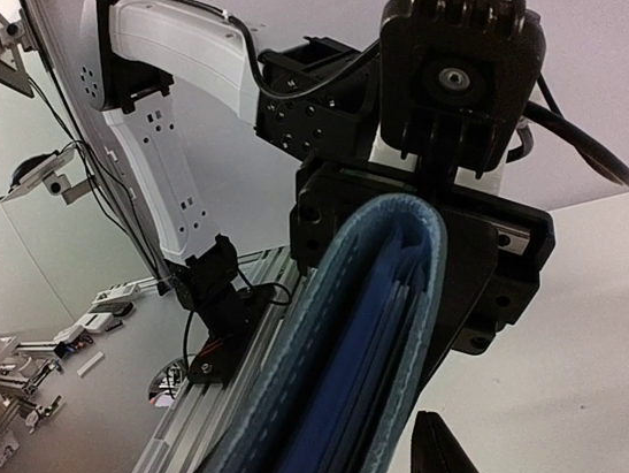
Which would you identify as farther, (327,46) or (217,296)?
(217,296)

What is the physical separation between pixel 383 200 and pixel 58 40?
802 mm

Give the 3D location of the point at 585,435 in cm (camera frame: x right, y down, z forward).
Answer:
(21.3, 15.8, 23.4)

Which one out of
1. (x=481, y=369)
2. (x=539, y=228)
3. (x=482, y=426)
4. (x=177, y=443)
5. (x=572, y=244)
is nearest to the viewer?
(x=539, y=228)

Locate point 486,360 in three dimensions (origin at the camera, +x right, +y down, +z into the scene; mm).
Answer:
(169, 122, 350)

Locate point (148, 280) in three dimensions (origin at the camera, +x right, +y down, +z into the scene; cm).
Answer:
(-37.8, 9.9, 84.7)

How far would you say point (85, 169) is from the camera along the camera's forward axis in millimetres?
739

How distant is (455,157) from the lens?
0.102m

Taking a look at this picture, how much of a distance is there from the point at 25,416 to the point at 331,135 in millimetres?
737

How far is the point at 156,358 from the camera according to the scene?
566 mm

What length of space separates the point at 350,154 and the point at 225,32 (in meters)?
0.132

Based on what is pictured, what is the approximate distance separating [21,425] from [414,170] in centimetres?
77.3

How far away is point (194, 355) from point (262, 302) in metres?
0.128

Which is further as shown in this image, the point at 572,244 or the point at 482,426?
the point at 572,244

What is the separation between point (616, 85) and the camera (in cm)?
42.3

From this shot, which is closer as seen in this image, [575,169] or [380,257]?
[380,257]

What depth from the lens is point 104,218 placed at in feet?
4.256

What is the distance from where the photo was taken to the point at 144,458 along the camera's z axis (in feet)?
1.240

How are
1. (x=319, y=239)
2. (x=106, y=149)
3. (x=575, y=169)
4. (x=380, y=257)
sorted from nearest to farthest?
(x=380, y=257), (x=319, y=239), (x=575, y=169), (x=106, y=149)

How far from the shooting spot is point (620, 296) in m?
0.329

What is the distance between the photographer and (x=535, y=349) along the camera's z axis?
33.4 centimetres

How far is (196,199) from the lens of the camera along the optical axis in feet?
1.445

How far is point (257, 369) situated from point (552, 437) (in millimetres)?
340
